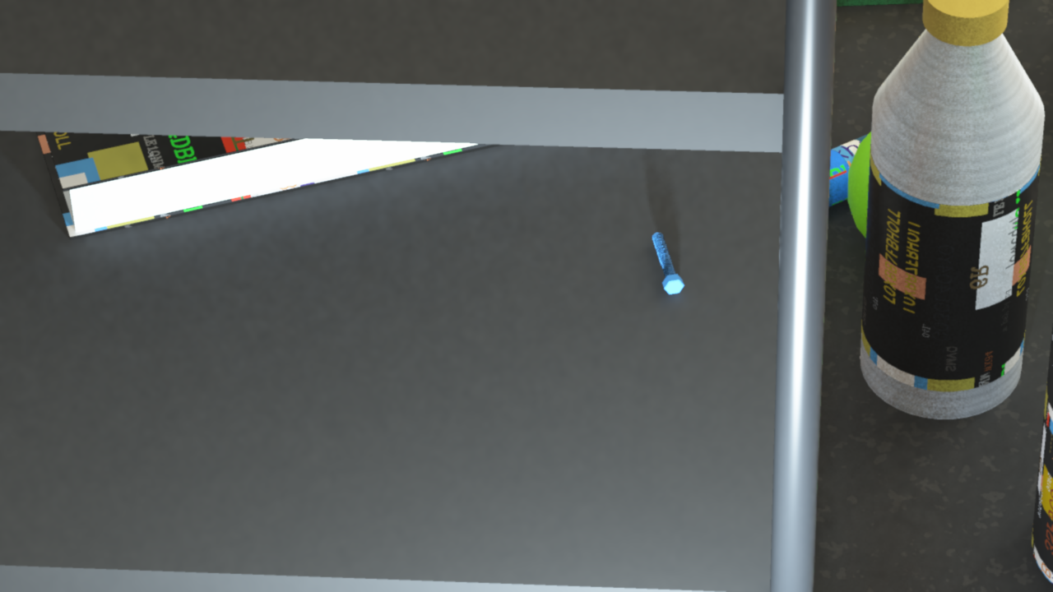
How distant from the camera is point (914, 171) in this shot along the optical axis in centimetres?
133.3

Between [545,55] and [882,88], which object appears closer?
[545,55]

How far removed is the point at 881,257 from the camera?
1375mm

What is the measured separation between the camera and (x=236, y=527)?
0.922m

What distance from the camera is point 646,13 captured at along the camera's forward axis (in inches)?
32.02

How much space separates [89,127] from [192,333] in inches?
6.58

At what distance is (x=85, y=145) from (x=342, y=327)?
90 mm

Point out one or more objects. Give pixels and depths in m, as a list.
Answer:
- bottle (951, 217): 1.341 m

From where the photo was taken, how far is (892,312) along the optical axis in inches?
54.58

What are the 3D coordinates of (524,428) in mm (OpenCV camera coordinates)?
(-1, 34, 945)

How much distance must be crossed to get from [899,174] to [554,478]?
0.437 metres

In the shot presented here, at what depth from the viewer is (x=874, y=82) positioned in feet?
5.111

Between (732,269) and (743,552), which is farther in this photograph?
(732,269)

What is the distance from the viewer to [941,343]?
1.385m

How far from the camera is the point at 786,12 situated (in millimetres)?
775

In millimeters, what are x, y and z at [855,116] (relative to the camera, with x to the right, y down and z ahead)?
(137, -75, 1542)

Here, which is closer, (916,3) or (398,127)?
(398,127)

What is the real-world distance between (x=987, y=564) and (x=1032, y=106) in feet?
0.554
